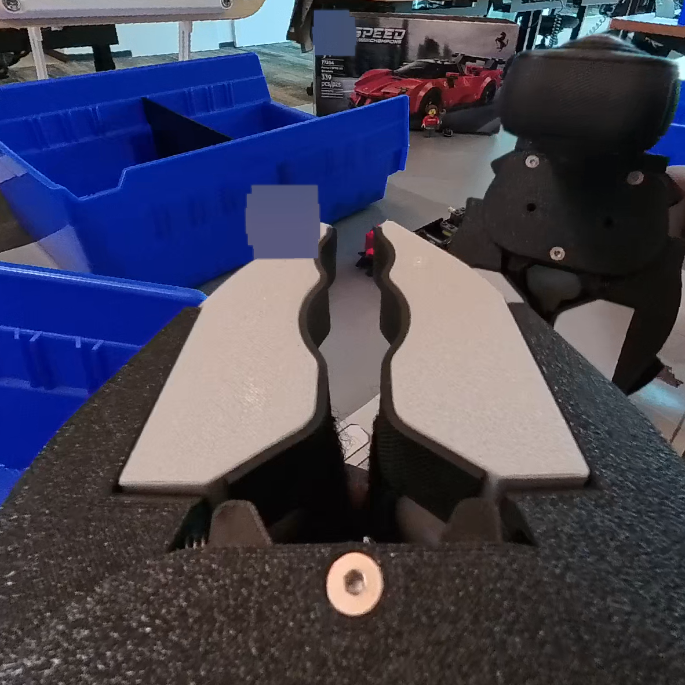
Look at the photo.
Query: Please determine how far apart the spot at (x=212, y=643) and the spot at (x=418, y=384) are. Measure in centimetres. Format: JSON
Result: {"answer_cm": 4.4}
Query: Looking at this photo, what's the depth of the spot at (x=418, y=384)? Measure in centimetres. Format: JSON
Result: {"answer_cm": 8.0}
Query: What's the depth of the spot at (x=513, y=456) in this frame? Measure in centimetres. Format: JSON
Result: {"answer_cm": 7.0}
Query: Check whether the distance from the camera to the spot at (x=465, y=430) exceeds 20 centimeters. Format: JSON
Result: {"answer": false}
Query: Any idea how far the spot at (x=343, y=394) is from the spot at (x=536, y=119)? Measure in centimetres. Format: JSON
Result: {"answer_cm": 17.9}
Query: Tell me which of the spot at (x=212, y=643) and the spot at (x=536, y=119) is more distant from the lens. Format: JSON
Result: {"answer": "spot at (x=536, y=119)"}
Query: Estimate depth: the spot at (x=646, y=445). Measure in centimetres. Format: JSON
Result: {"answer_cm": 7.0}
